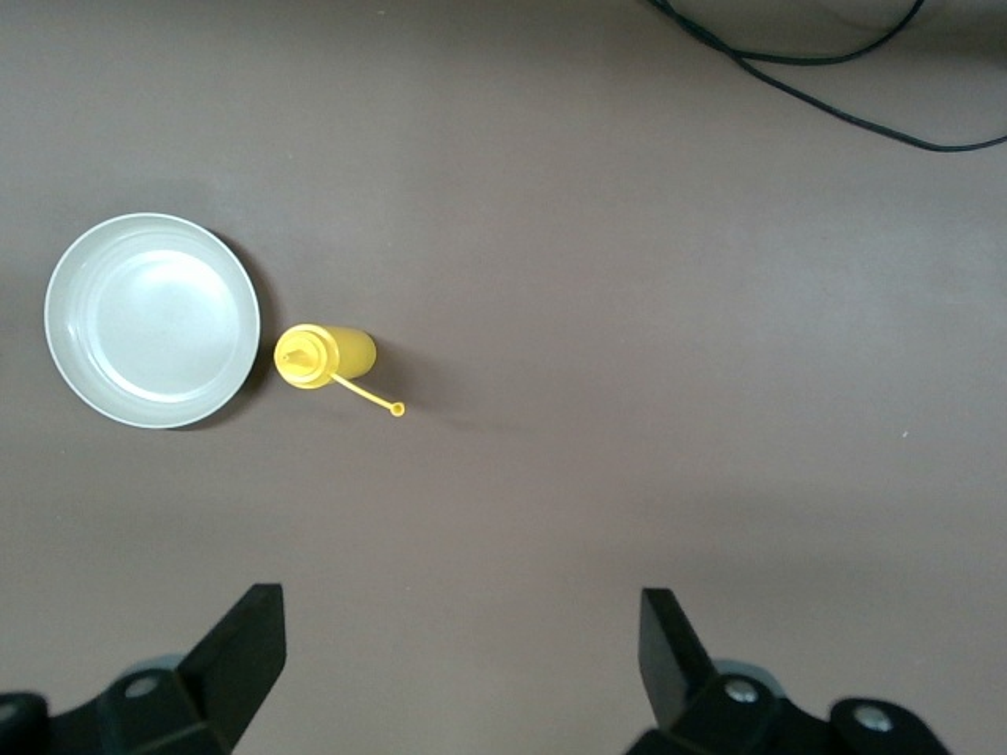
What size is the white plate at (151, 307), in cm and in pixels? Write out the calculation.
Real size ≈ 19.7 cm
Edge pixels: (152, 214), (152, 427)
Size in pixels = 427 - 214 = 213 px
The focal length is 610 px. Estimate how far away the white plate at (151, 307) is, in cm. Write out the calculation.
Depth = focal length · real size / size in pixels = 610 · 19.7 / 213 = 56.4 cm
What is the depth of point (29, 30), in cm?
56.5
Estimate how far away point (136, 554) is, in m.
0.60
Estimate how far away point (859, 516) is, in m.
0.60
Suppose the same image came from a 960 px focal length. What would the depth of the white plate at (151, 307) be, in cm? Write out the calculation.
Depth = focal length · real size / size in pixels = 960 · 19.7 / 213 = 88.8 cm
